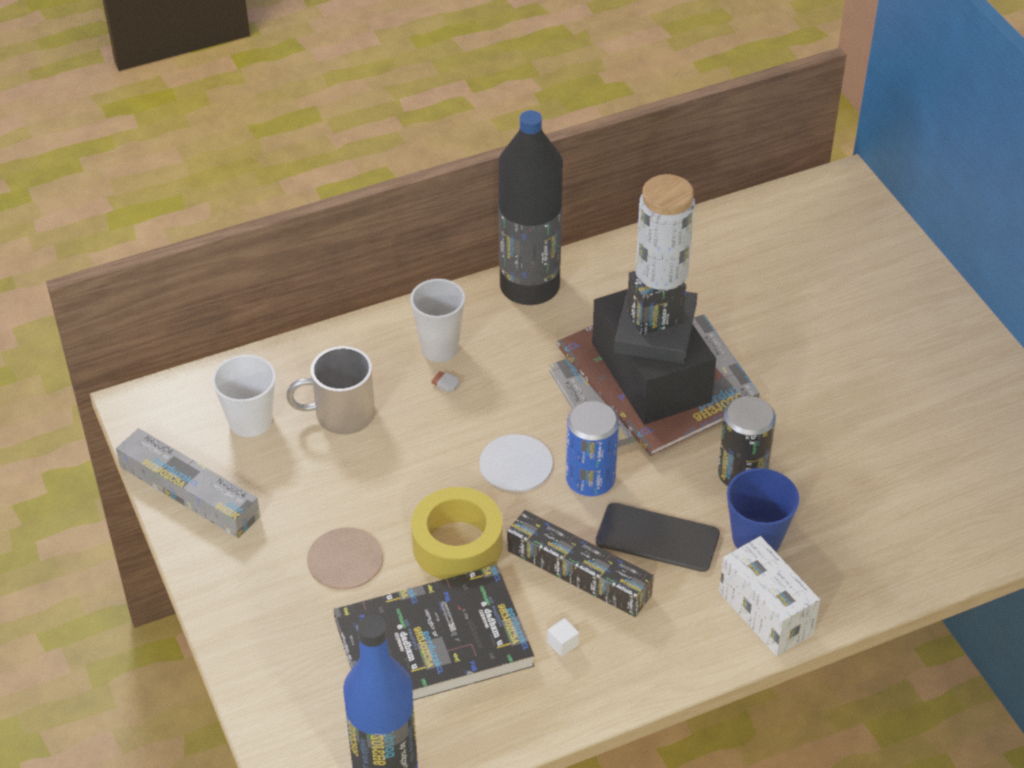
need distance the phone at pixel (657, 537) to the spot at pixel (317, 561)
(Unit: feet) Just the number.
1.4
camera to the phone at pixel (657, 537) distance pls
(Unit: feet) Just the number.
8.2
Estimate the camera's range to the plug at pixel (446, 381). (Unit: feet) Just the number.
8.8
